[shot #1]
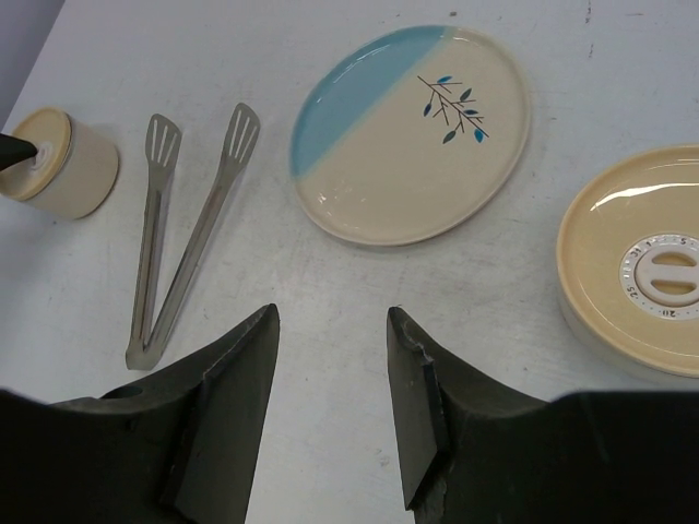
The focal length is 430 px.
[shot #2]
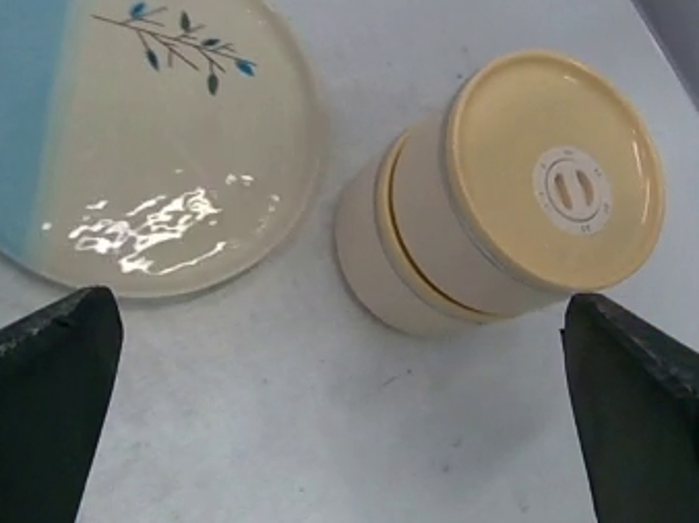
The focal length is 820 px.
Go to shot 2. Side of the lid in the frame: right.
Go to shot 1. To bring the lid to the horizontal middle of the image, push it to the right.
